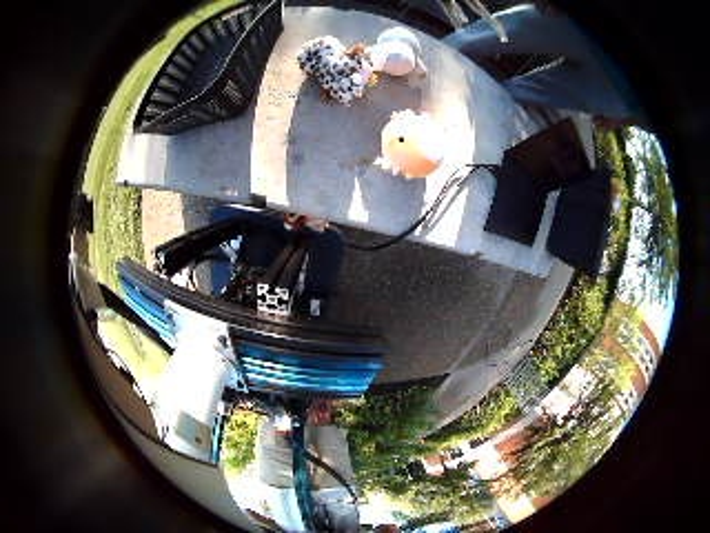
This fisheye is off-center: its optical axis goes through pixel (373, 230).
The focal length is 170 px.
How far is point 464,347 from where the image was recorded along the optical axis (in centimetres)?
146.4

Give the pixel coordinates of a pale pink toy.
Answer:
(396, 49)

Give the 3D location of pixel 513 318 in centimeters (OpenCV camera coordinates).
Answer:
(176.5, 91.7, 156.6)

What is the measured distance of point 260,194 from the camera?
29.5cm

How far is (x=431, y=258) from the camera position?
1.035 metres

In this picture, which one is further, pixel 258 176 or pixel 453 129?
pixel 453 129

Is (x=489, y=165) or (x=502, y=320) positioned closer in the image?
(x=489, y=165)

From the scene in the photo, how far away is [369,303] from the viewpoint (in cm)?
103.2

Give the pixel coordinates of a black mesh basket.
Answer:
(211, 78)

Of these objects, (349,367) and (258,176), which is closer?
(349,367)

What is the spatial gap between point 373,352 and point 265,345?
0.513 feet

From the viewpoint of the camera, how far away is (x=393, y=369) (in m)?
1.322

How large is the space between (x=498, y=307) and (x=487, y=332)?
1.107ft

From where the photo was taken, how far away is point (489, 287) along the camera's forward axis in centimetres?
125.6

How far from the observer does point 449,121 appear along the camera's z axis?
31.8 centimetres

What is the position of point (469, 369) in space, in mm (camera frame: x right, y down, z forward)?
(1324, 1695, 1721)

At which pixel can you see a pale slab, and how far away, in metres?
[311, 145], 0.286 metres

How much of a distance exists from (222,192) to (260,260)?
28.1 cm

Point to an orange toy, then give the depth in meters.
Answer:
[411, 147], 0.243 meters

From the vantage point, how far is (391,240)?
408 millimetres

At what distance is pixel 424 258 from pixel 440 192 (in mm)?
714
